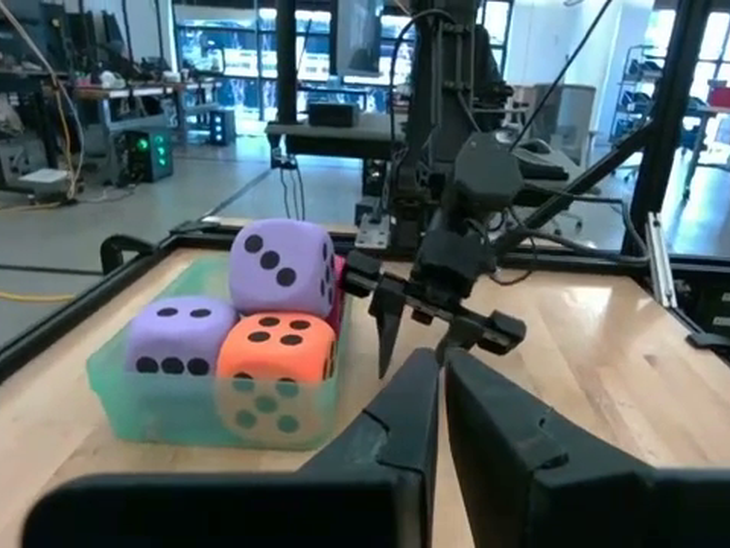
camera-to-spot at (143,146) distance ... 4.50 metres
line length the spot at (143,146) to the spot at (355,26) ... 3.98 metres
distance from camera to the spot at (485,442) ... 0.08 metres
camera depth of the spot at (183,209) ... 3.87 metres
